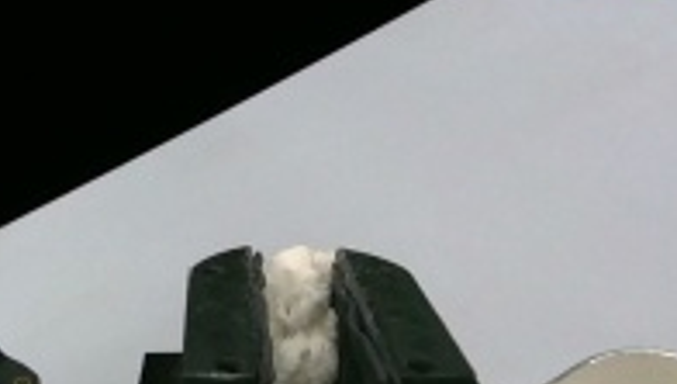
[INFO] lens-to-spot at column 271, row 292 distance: 10.7 cm
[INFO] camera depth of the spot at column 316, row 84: 53.2 cm
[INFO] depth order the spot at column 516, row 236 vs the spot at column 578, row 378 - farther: the spot at column 516, row 236
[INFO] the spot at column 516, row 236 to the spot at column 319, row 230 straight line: 10.0 cm
